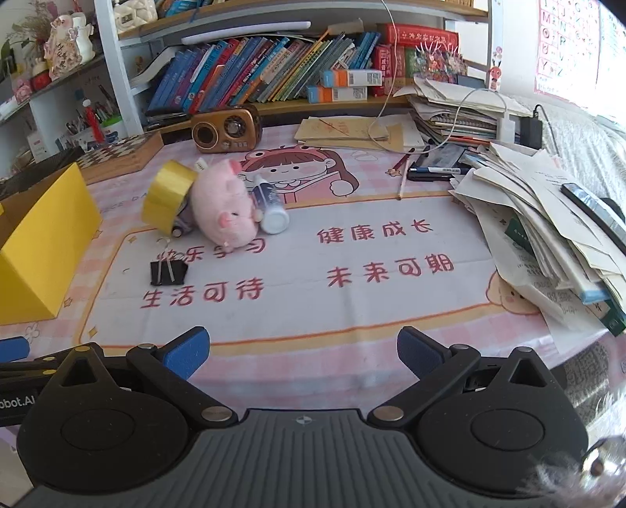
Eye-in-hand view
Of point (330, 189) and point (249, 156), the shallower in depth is point (330, 189).
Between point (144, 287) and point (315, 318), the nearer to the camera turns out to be point (315, 318).
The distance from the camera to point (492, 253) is 11.2 in.
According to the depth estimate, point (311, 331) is 9.6 in from the camera.
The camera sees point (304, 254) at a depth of 12.3 in.
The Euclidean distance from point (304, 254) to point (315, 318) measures 3.3 in.
